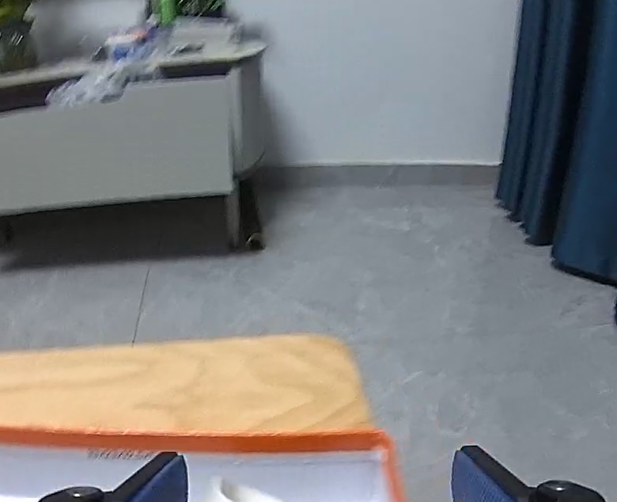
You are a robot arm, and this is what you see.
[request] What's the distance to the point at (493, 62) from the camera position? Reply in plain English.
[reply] 1.59 m.
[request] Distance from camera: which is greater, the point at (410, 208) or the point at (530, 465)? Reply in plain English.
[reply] The point at (410, 208) is the farther one.
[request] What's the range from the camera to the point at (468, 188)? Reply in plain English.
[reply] Approximately 1.77 m.
